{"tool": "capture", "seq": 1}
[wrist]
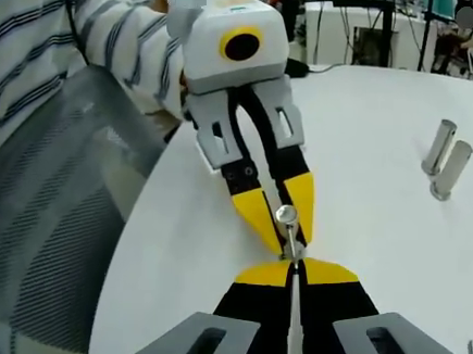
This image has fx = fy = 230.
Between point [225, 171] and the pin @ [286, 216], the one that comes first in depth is the pin @ [286, 216].
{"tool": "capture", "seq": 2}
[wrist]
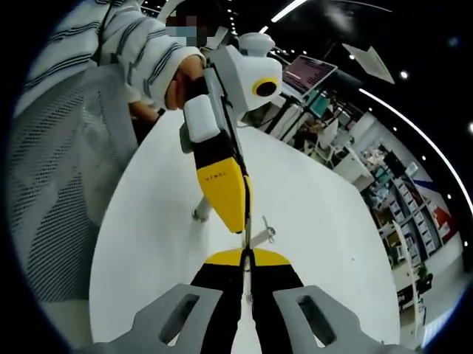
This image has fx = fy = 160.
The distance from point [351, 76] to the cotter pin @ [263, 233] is 200.2 centimetres.
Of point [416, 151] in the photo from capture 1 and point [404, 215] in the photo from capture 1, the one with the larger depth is point [416, 151] in the photo from capture 1.
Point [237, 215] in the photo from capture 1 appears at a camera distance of 21.4 centimetres.
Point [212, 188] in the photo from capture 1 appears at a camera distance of 24.4 centimetres.
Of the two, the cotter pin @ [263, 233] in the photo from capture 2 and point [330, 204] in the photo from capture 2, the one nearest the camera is the cotter pin @ [263, 233] in the photo from capture 2.
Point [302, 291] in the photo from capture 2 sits 5.2 centimetres from the camera.
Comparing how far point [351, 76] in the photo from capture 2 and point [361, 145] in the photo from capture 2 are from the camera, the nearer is point [351, 76] in the photo from capture 2.
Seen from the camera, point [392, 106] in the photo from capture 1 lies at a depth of 29.1 centimetres.
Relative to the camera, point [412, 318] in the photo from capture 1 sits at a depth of 10.8 centimetres.
